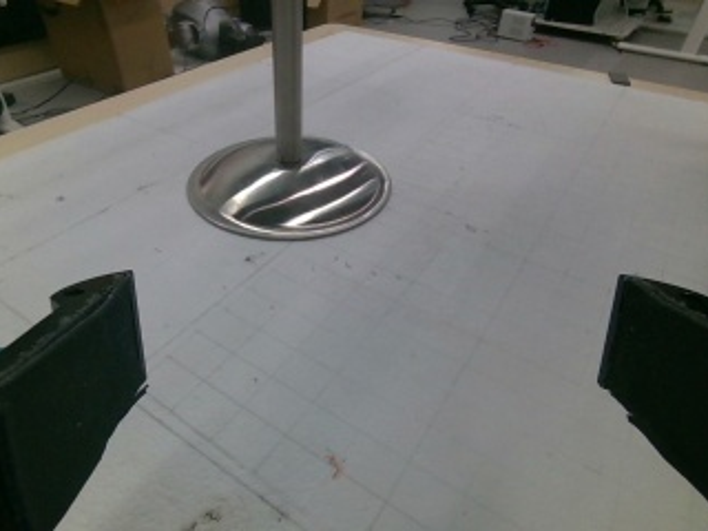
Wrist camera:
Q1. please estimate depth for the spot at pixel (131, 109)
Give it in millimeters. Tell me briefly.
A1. Roughly 444 millimeters.

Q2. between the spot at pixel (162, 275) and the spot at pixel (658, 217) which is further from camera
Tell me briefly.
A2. The spot at pixel (658, 217) is the more distant one.

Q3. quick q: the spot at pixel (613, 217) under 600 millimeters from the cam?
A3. yep

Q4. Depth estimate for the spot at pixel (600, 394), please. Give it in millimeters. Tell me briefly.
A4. It's roughly 223 millimeters from the lens.

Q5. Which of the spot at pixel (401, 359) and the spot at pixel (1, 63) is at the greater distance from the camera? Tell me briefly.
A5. Probably the spot at pixel (1, 63).

